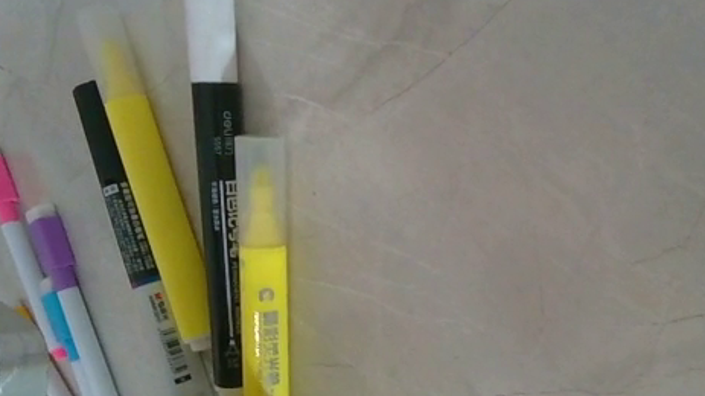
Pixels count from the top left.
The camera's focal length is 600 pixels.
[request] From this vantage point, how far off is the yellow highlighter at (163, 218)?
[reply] It's 220mm away.
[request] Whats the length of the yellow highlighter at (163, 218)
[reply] Around 143mm, longest side.
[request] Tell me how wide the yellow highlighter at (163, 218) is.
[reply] Probably around 15mm.
